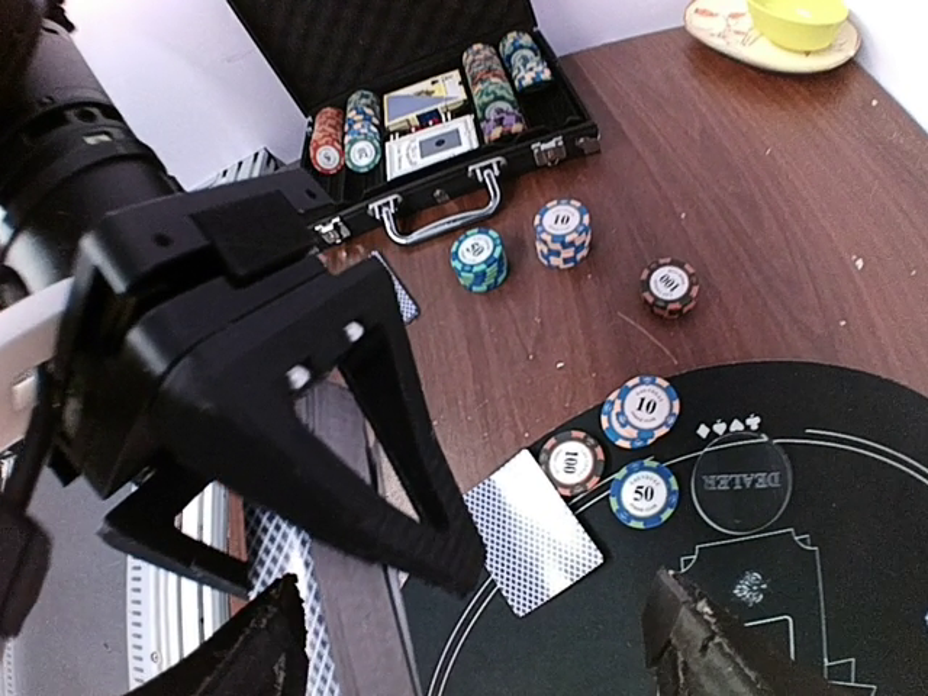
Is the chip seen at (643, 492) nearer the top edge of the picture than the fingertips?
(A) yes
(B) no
(A) yes

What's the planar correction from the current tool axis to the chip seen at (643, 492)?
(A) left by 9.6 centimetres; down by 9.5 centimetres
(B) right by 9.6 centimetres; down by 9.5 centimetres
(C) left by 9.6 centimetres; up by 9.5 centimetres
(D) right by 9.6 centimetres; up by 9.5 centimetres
(B) right by 9.6 centimetres; down by 9.5 centimetres

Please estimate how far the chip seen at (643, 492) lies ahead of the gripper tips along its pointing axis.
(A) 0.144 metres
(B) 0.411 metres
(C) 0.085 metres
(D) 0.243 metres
(A) 0.144 metres

